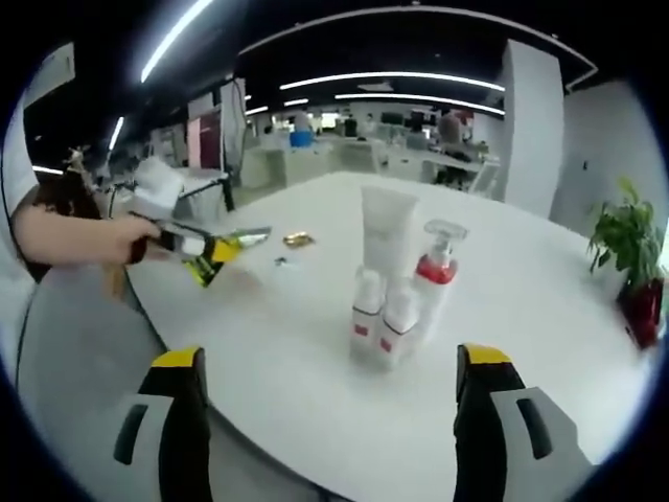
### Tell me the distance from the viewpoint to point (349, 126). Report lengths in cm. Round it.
approximately 429 cm

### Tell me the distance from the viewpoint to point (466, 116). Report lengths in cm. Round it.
approximately 331 cm

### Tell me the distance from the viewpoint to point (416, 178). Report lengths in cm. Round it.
approximately 220 cm

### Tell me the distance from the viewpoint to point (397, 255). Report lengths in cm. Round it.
approximately 23 cm

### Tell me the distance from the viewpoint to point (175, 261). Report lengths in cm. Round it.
approximately 45 cm

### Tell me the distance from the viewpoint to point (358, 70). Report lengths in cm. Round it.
approximately 330 cm

